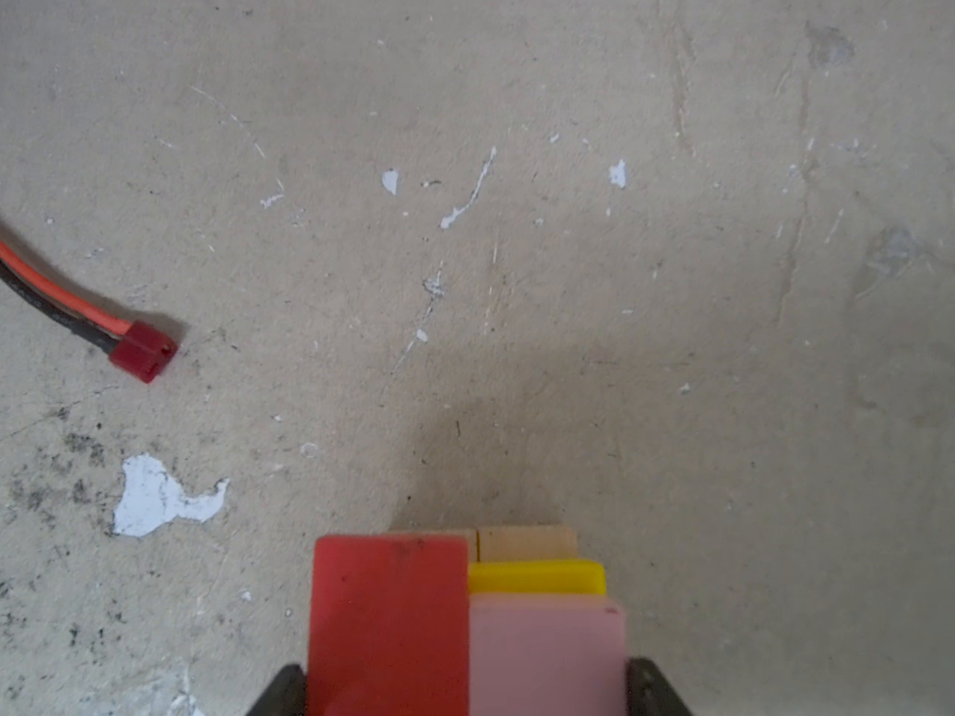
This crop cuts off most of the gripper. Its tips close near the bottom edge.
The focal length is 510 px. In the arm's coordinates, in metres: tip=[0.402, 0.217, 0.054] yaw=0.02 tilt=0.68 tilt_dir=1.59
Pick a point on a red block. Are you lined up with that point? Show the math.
Red block: pixel (386, 702)
Going straight down, the gripper lands at: (452, 697)
Gap right in the image ~ -0.012 m
Gap up in the image ~ 0.000 m
Image right, in the arm's axes = (cos(yaw), sin(yaw)) = (cos(0.02), sin(0.02)) = (1.000, 0.020)
Image up, in the arm's axes = (-sin(yaw), cos(yaw)) = (-0.020, 1.000)
Move = gap right * image right + gap up * image up = -0.012 * (1.000, 0.020) + 0.000 * (-0.020, 1.000) = (-0.012, 0.000) m
New position = tip + move = (0.402, 0.217) + (-0.012, 0.000) = (0.390, 0.217) m
Distance to move = sqrt((-0.012)**2 + 0.000**2) = 0.012 m
Lined up (within 0.02 m)? 0.012 < 0.02, so yes
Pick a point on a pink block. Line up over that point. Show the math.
Pink block: pixel (546, 643)
Going straight down, the gripper lands at: (452, 697)
Gap right in the image ~ 0.017 m
Gap up in the image ~ 0.009 m
Image right, in the arm's axes = (cos(yaw), sin(yaw)) = (cos(0.02), sin(0.02)) = (1.000, 0.020)
Image up, in the arm's axes = (-sin(yaw), cos(yaw)) = (-0.020, 1.000)
Move = gap right * image right + gap up * image up = 0.017 * (1.000, 0.020) + 0.009 * (-0.020, 1.000) = (0.017, 0.009) m
New position = tip + move = (0.402, 0.217) + (0.017, 0.009) = (0.419, 0.226) m
Distance to move = sqrt(0.017**2 + 0.009**2) = 0.019 m
Lined up before the move (within 0.02 m)? 0.019 < 0.02, so yes
